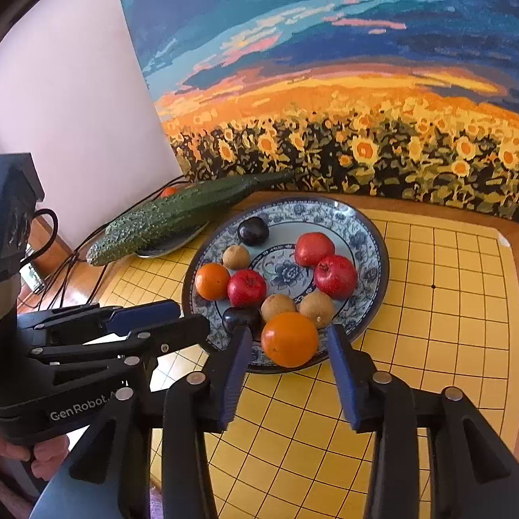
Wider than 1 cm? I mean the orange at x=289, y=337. Yes.
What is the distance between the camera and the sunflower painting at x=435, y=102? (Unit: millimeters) I'd say 149 mm.
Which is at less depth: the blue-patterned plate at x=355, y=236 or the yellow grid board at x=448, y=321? The closer one is the yellow grid board.
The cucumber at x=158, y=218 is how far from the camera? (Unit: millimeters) It's roughly 238 mm from the lens.
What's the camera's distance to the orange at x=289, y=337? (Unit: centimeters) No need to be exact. About 14 cm from the camera.
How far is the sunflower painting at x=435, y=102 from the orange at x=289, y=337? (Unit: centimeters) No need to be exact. About 22 cm, straight-line.
